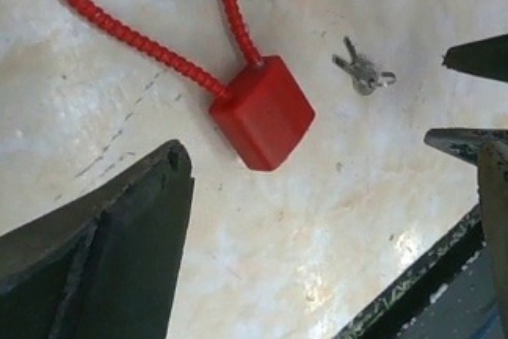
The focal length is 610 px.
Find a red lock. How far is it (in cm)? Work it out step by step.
Pixel: (264, 116)
Edge pixels: (237, 76), (292, 150)
Apparent size = sqrt((292 - 237)^2 + (150 - 76)^2) = 92 px
Actual size ≈ 3.5 cm
Depth = focal length * actual size / apparent size = 610 * 3.5 / 92 = 23.2 cm
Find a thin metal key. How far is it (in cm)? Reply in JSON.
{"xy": [367, 77], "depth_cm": 29.8}
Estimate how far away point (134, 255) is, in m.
0.107
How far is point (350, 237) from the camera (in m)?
0.305
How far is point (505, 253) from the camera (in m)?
0.124
